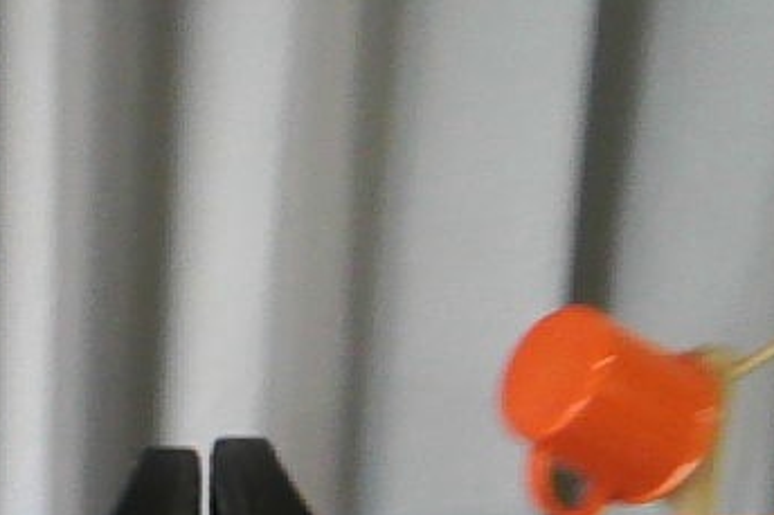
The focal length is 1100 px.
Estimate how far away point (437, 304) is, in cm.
64.1
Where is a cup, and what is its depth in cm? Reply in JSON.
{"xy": [619, 412], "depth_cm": 48.9}
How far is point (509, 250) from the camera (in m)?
0.633
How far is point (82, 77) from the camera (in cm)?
58.5
